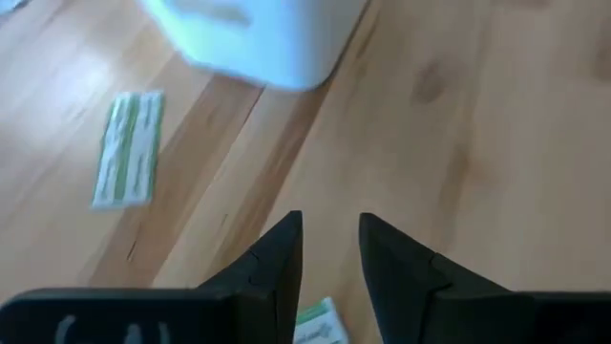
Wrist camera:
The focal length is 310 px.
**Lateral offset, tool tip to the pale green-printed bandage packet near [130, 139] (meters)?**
Left by 0.134 meters.

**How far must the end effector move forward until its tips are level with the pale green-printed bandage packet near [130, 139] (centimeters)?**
11.3 centimeters.

